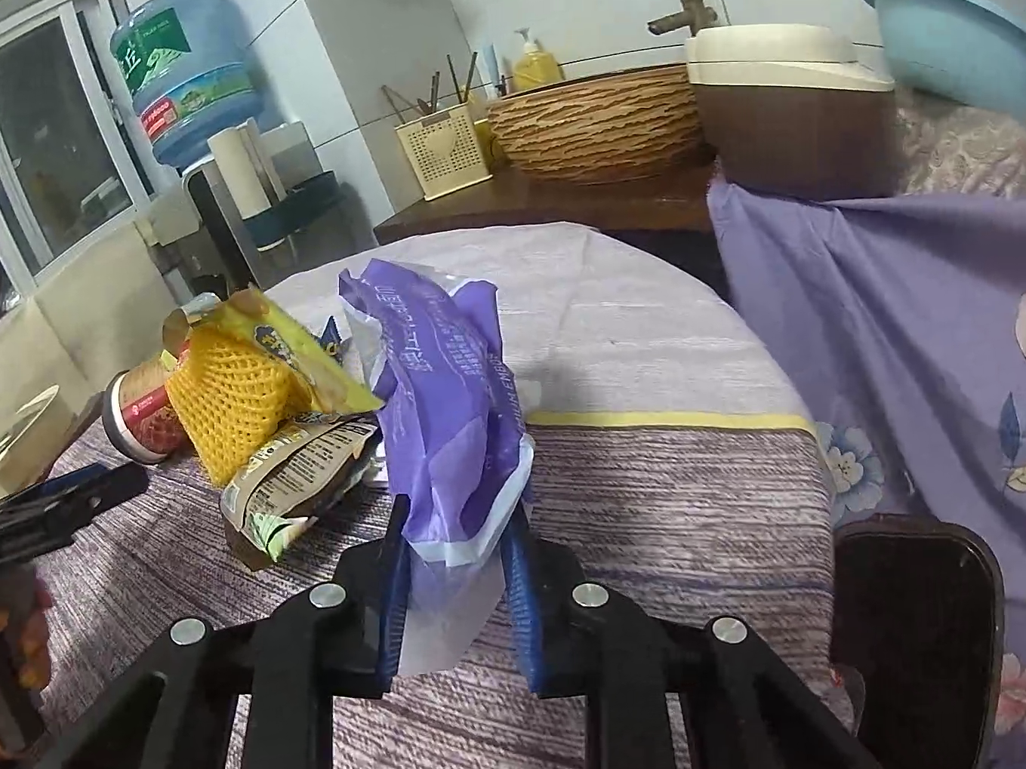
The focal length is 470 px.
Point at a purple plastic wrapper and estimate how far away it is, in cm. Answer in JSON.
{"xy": [457, 445], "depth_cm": 11.1}
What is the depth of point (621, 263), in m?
0.357
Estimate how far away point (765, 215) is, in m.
0.373
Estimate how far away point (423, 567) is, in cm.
10.2
